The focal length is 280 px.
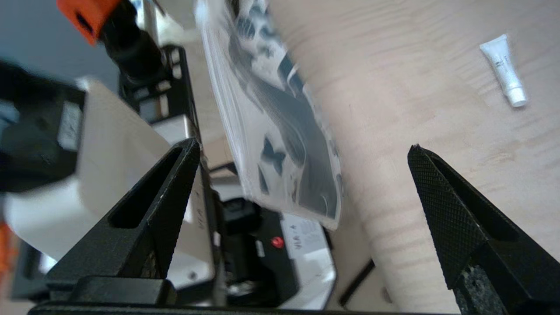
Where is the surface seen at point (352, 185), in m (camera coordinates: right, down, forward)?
(0.054, 0.021, 0.223)

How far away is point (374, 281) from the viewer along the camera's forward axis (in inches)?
35.36

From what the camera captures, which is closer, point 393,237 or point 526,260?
point 526,260

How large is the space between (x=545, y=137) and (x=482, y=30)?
0.116 metres

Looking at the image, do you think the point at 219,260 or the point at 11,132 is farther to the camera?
the point at 219,260

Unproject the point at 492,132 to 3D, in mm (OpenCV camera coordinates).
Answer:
(165, -22, 221)

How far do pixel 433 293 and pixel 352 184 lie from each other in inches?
3.47

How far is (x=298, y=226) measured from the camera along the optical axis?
758 millimetres

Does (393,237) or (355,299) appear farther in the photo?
(355,299)

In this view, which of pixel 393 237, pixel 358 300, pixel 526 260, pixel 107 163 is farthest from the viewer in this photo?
pixel 358 300

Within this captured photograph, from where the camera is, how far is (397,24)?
28.7cm

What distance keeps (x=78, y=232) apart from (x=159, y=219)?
19.3cm

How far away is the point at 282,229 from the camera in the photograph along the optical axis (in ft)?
2.510

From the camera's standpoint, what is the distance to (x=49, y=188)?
0.202m

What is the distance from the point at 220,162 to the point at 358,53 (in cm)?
99.6

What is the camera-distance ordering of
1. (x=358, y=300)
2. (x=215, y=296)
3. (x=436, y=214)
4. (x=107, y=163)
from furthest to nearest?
(x=358, y=300)
(x=215, y=296)
(x=107, y=163)
(x=436, y=214)

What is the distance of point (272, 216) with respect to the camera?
80.4 centimetres

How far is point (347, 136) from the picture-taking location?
0.775 ft

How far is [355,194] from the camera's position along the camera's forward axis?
21.4 centimetres

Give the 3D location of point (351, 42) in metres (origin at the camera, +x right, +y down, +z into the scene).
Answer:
(0.070, -0.120, 0.289)

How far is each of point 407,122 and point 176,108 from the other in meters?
0.437

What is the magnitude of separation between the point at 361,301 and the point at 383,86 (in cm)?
81.8

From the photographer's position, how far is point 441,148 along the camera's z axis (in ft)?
0.743
